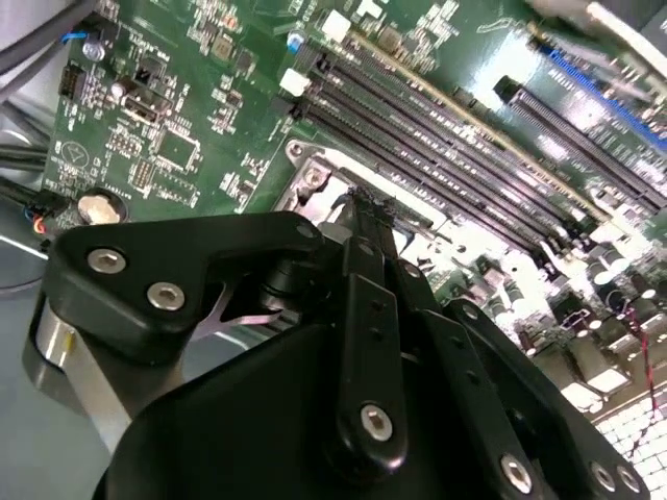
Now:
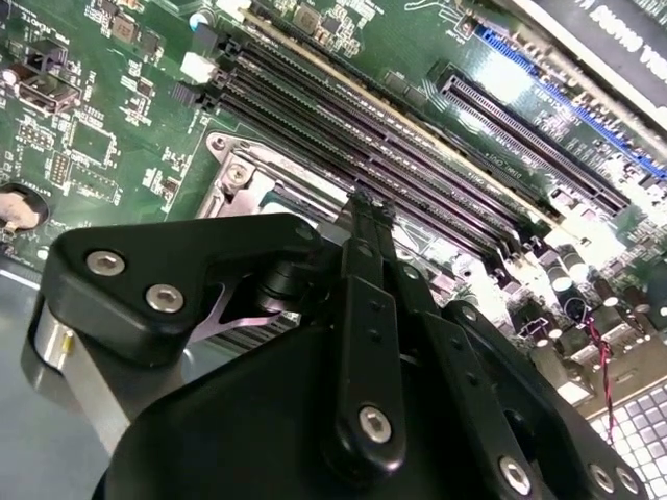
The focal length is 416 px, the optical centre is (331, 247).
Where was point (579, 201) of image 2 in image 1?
[622, 201]
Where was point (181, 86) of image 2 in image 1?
[278, 99]
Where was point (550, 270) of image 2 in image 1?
[592, 265]
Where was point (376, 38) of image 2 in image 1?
[450, 56]
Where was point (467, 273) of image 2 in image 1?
[514, 269]
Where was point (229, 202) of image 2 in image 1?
[303, 204]
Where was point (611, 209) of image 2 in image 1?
[653, 209]
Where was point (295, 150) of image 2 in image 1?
[367, 156]
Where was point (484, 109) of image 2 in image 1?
[542, 119]
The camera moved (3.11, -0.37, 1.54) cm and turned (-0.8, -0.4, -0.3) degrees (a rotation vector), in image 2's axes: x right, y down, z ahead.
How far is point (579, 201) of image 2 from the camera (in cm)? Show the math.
Match in image 1: (622, 201)
Lens distortion: small
With the camera's turn undone = (622, 201) rotated by (0.8, 0.4, 0.3) degrees = (627, 196)
Disparity in x = 627 − 579 = 48 px
Pixels from centre = 627 − 331 = 296 px
Depth = (focal length × move right − pixels from centre × move ahead) ÷ disparity = (416 × 3.11 − 296 × 1.54) ÷ 48 = (1293.76 − 455.84) ÷ 48 = 837.92 ÷ 48 = 17.5 cm
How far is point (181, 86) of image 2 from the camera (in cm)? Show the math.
Match in image 1: (278, 99)
Lens distortion: small
With the camera's turn undone = (278, 99) rotated by (0.8, 0.4, 0.3) degrees = (281, 92)
Disparity in x = 281 − 181 = 100 px
Pixels from centre = 281 − 331 = -50 px
Depth = (focal length × move right − pixels from centre × move ahead) ÷ disparity = (416 × 3.11 − (-50) × 1.54) ÷ 100 = (1293.76 − (-77)) ÷ 100 = 1370.76 ÷ 100 = 13.7 cm
